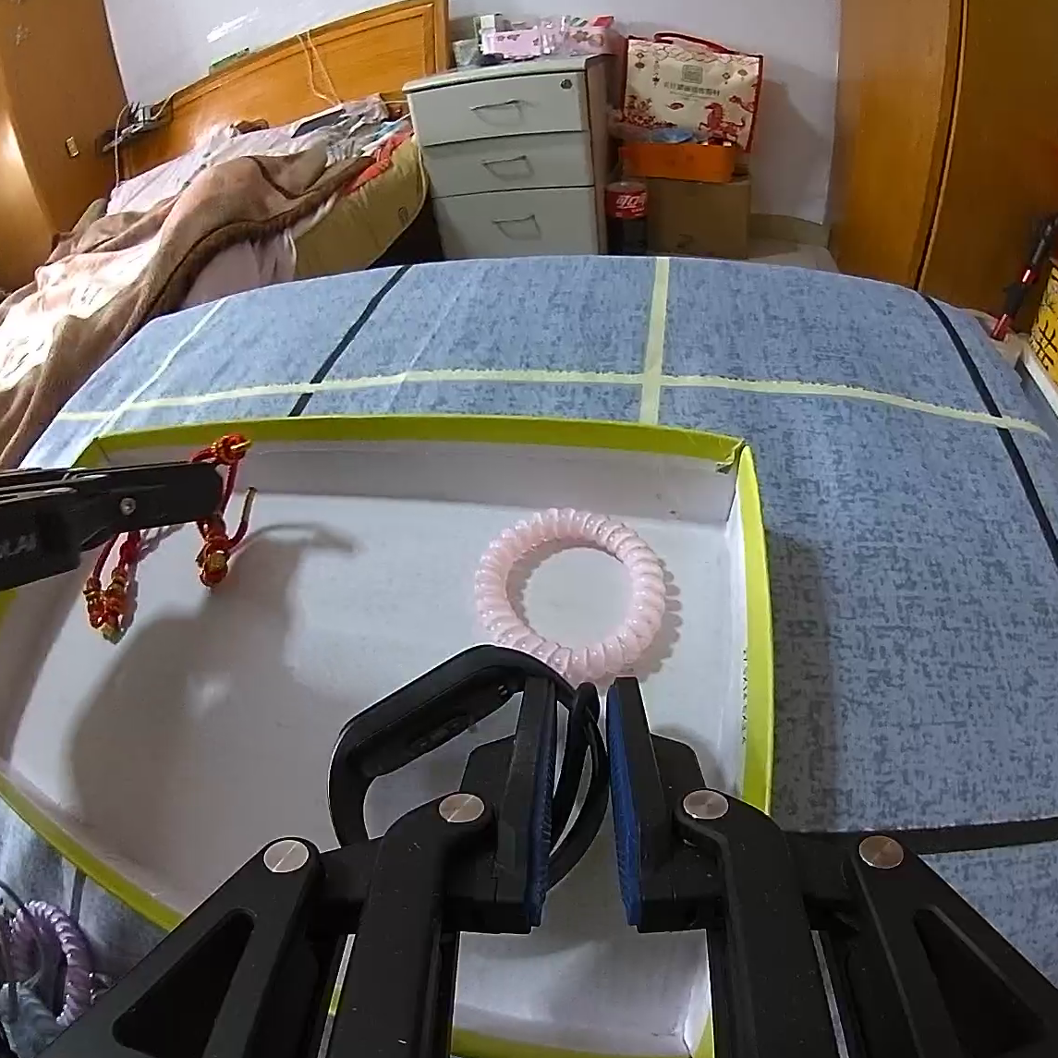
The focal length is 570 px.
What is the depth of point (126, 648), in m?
0.16
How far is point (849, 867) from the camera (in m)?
0.06
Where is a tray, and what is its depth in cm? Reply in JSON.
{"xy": [129, 752], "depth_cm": 13.2}
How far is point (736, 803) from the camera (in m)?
0.07
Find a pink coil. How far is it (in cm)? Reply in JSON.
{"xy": [566, 528], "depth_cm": 16.4}
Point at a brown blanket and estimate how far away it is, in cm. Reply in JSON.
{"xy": [125, 269], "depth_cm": 74.6}
